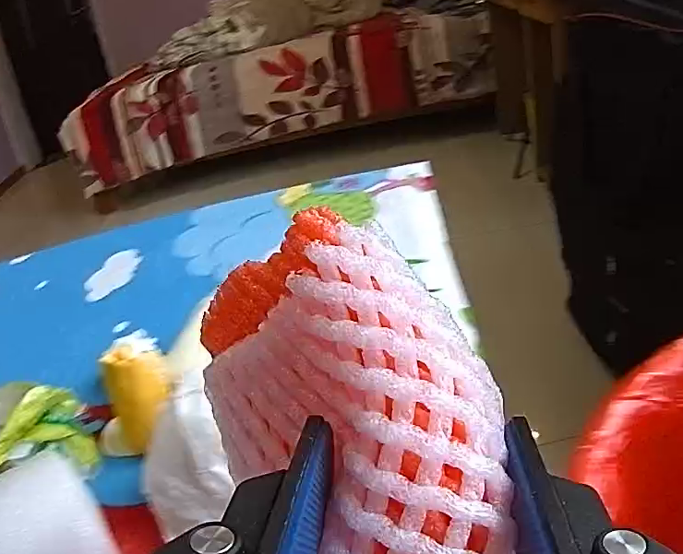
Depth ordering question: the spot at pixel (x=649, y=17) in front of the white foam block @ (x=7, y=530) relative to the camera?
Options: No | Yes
No
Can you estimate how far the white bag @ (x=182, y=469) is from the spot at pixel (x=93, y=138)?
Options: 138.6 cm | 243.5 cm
243.5 cm
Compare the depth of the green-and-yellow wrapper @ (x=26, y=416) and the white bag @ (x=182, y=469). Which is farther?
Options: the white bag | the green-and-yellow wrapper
the green-and-yellow wrapper
